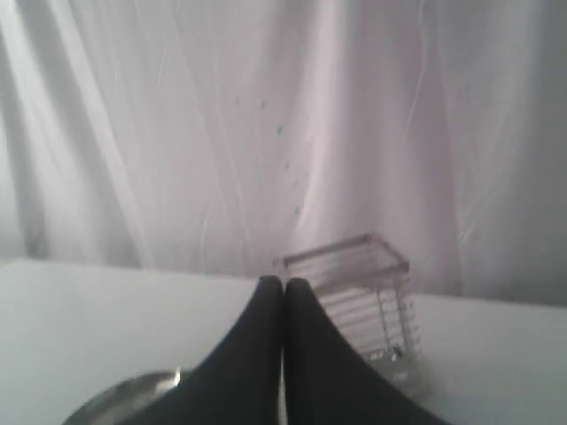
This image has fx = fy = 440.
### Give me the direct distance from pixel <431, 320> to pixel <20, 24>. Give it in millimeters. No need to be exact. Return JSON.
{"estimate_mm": 1015}

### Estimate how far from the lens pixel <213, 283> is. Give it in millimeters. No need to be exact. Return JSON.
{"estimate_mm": 983}

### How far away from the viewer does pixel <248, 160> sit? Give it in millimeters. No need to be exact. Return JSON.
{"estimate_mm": 882}

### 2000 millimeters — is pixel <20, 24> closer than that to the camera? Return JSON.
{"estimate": true}

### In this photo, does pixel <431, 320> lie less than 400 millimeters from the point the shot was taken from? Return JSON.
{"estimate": false}

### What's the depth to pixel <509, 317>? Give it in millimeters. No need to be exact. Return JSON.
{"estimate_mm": 693}

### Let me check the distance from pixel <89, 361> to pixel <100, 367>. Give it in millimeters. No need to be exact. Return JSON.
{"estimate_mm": 41}

